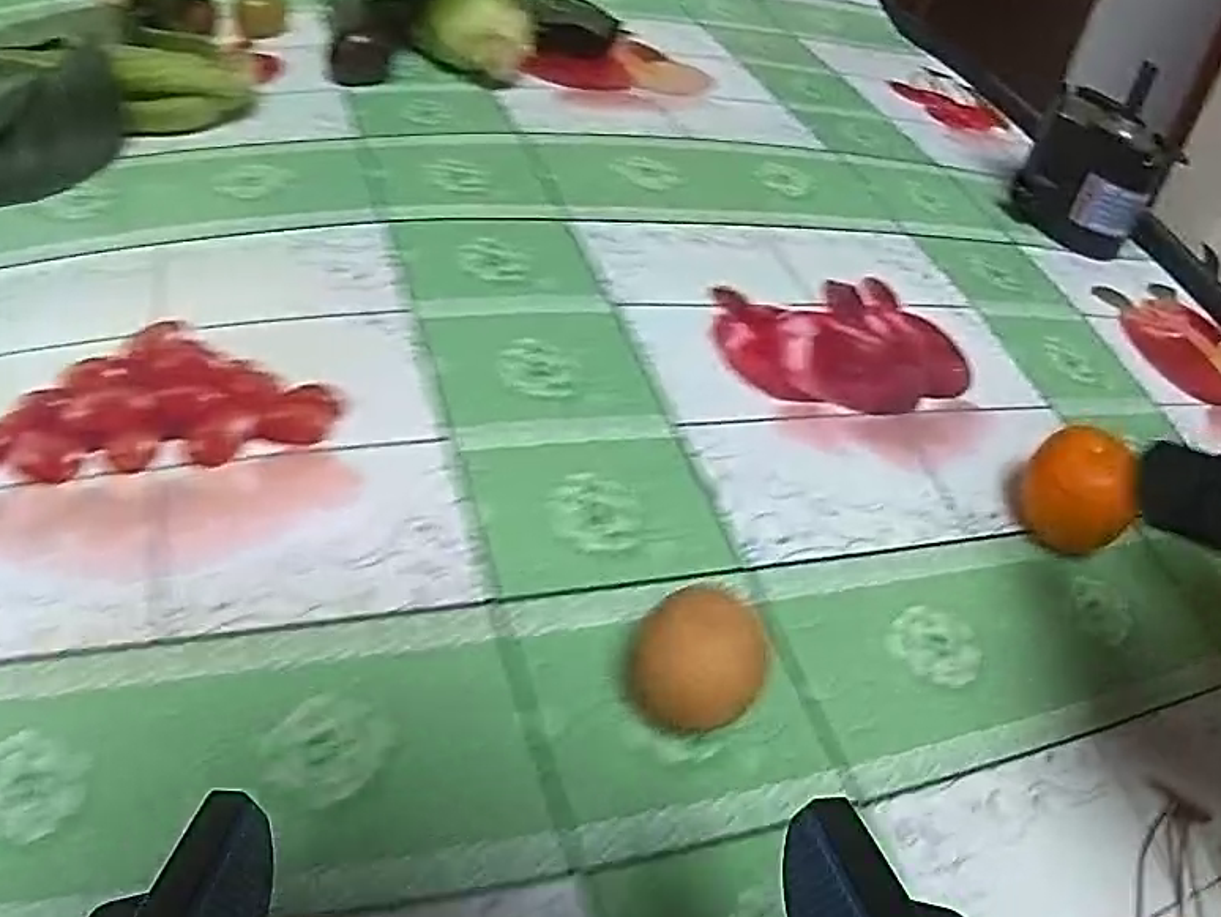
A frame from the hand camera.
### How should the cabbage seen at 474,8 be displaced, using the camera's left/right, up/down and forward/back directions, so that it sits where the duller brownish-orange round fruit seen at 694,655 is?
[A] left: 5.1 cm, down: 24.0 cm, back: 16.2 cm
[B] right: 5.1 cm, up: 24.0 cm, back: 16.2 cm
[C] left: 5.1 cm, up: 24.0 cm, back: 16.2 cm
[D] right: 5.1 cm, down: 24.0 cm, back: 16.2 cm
[D] right: 5.1 cm, down: 24.0 cm, back: 16.2 cm

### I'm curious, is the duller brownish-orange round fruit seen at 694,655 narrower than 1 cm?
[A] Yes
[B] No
[B] No

